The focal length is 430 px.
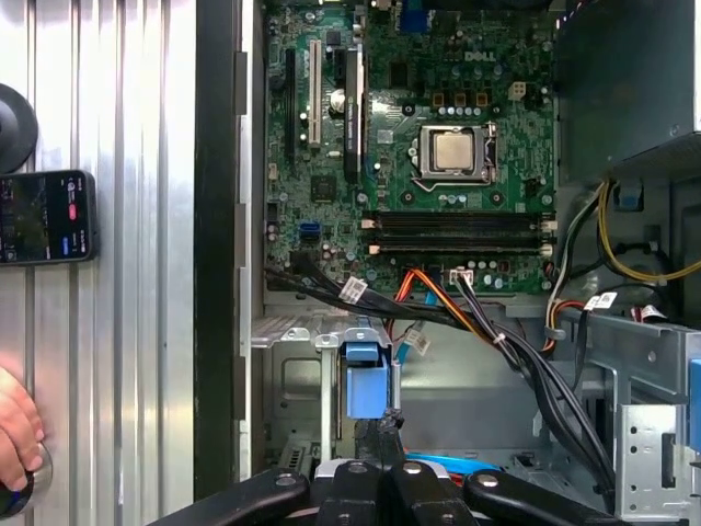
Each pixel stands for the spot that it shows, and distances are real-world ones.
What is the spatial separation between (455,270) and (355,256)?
8.1cm

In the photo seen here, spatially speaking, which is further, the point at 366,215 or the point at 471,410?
the point at 471,410

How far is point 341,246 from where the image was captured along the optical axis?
0.364 meters

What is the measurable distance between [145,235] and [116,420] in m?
0.167

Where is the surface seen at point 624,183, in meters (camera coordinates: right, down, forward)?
(0.235, -0.072, 0.368)

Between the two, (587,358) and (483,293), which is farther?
(483,293)

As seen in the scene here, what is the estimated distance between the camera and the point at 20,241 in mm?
370

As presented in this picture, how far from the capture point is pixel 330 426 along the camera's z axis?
22.9cm

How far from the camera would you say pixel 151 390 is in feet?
1.257

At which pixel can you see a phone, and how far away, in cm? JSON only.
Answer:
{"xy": [44, 215], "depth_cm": 36.9}

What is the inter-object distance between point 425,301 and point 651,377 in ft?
0.480

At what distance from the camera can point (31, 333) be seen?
0.382m

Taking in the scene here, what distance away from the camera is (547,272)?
356 millimetres

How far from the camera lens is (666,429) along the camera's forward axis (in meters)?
0.221

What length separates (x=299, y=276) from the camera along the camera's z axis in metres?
0.355

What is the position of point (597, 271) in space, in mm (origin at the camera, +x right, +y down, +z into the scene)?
(213, 3, 370)
